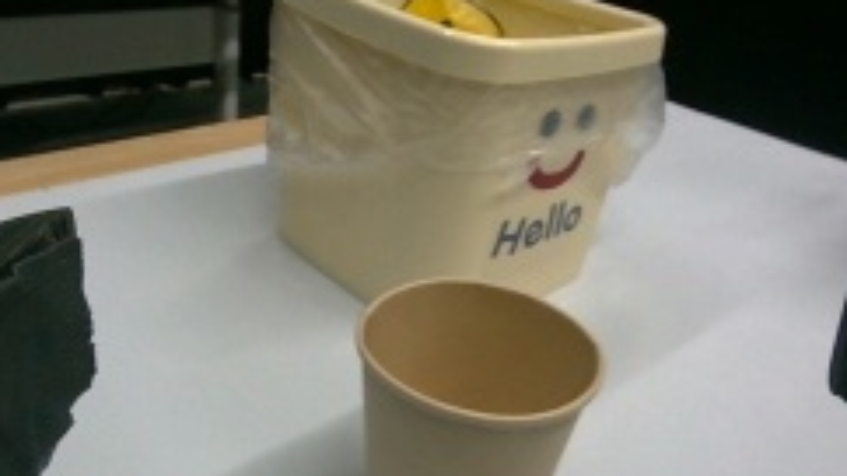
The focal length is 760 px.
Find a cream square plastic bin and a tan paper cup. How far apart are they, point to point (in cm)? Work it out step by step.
Cream square plastic bin: at (467, 96), depth ≈ 31.2 cm
Tan paper cup: at (484, 365), depth ≈ 27.1 cm
Gap across the image ≈ 10.2 cm
Depth gap = 31.2 - 27.1 = 4.1 cm
Distance = √(gap across the image² + depth gap²) = √(10.2² + 4.1²) = 11.0 cm
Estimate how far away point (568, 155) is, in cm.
36.6
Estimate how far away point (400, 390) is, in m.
0.207
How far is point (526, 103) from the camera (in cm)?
32.6
